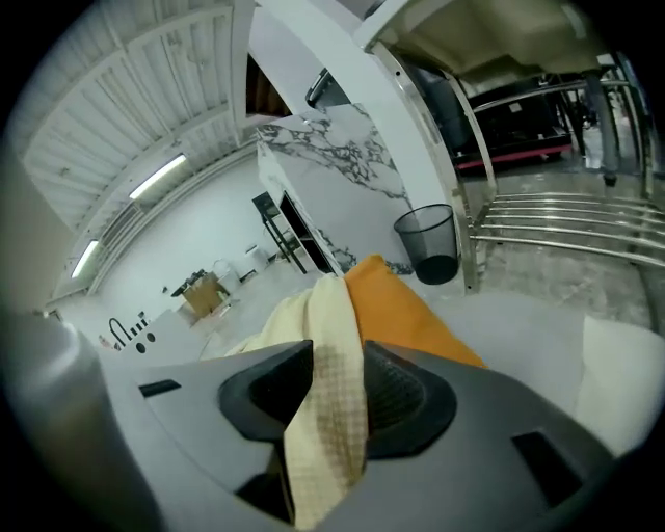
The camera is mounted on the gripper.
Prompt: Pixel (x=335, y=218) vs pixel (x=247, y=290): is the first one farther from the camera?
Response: nope

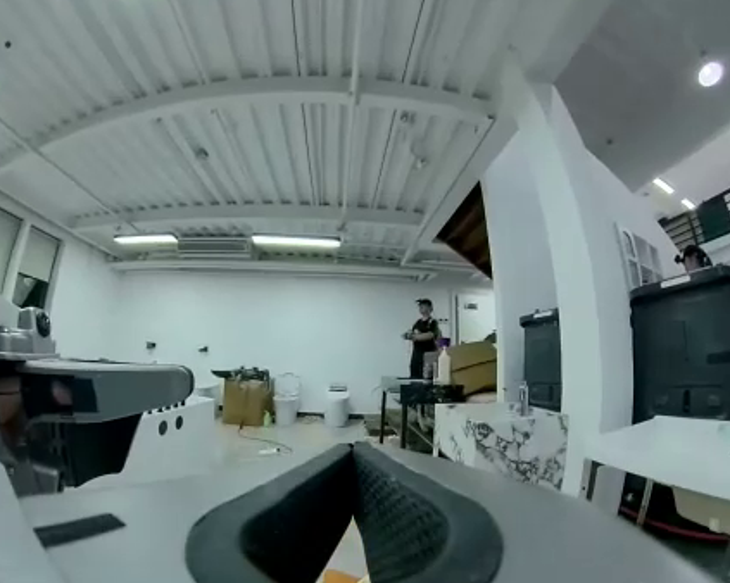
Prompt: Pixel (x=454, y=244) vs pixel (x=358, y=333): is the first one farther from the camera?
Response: nope

